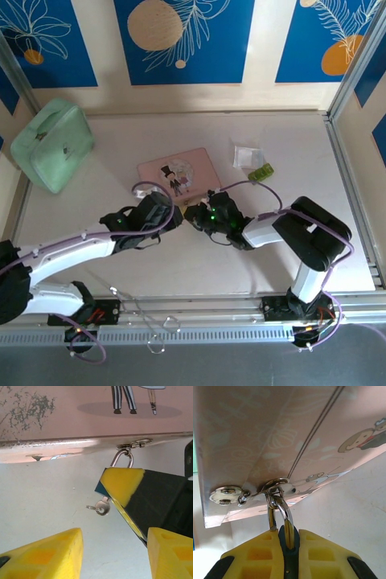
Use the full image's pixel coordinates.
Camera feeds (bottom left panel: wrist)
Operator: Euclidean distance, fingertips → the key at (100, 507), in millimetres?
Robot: The gap is 115 mm.
